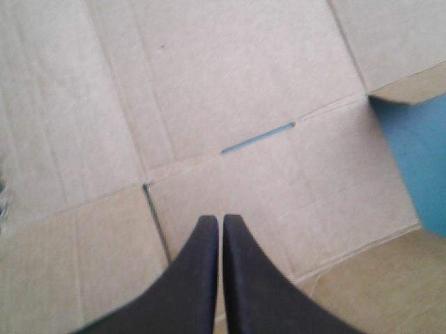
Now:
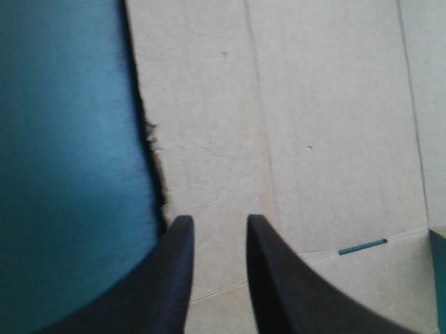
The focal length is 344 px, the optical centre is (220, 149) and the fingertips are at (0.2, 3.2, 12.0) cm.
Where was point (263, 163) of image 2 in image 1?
[104, 80]
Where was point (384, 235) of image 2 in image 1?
[289, 119]
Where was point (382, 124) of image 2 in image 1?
out of view
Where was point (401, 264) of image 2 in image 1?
[325, 145]
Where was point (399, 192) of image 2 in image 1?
[304, 62]
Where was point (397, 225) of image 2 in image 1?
[309, 102]
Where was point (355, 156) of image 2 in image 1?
[225, 40]
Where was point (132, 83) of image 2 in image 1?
out of view
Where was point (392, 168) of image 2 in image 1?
[285, 37]
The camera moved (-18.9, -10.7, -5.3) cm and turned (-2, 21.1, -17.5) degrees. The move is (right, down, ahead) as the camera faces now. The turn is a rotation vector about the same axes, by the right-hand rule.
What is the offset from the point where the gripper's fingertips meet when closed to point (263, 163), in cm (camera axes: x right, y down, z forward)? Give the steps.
Same point in image 1: (104, 80)
Lens distortion: small
With the camera's turn undone = (104, 80) rotated by (2, -21.1, 17.5) degrees = (-28, -10)
Shift in x = -28 - 263 = -291 px
Pixels from centre = -28 - 220 = -248 px
Depth = (focal length * move right - pixels from centre * move ahead) / shift = (344 * (-18.9) - (-248) * (-5.3)) / (-291) = (-6501.6 - 1314.4) / (-291) = -7816 / (-291) = 26.9 cm
Right of the camera = (x - centre x) * depth / focal length = (263 - 220) * 26.9 / 344 = 3.4 cm
Down from the camera = (y - centre y) * depth / focal length = (163 - 149) * 26.9 / 344 = 1.1 cm
From the fingertips = (right, down, depth) - fingertips = (3.4, 1.1, 26.9) - (0.2, 3.2, 12.0) = (3.2, -2.1, 14.9) cm
Is that point where the fingertips would close? no
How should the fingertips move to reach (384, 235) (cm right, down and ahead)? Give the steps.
Same point in image 1: (289, 119)
Lens distortion: small
With the camera's turn undone = (289, 119) rotated by (2, -21.1, 17.5) degrees = (171, 110)
Shift in x = 171 - 384 = -213 px
Pixels from centre = 171 - 220 = -49 px
Depth = (focal length * move right - pixels from centre * move ahead) / shift = (344 * (-18.9) - (-49) * (-5.3)) / (-213) = (-6501.6 - 259.7) / (-213) = -6761.3 / (-213) = 31.7 cm
Right of the camera: about 15.0 cm
Down from the camera: about 7.8 cm
From the fingertips = (right, down, depth) - fingertips = (15.0, 7.8, 31.7) - (0.2, 3.2, 12.0) = (14.8, 4.6, 19.7) cm
Is that point where the fingertips would close? no
